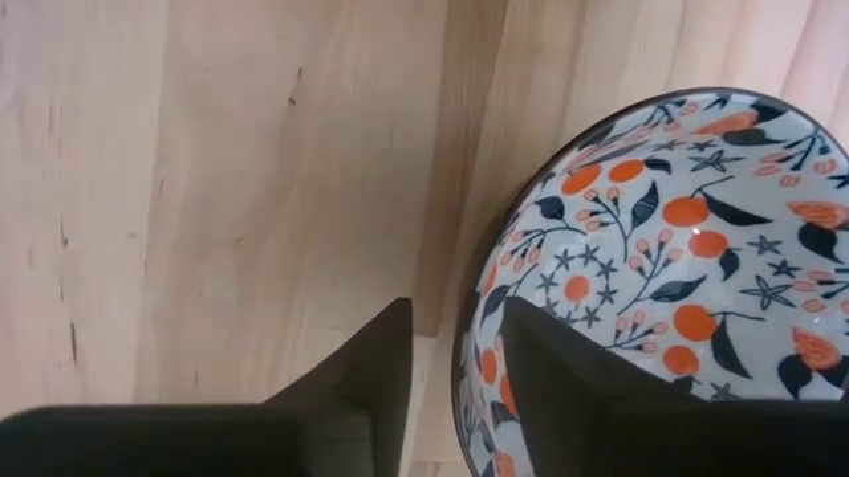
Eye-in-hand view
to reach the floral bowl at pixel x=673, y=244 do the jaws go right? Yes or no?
yes
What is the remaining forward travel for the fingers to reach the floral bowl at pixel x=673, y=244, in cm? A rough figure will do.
4 cm or so.
